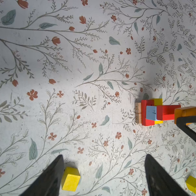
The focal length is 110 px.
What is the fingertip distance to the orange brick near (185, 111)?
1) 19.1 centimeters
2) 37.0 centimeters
1)
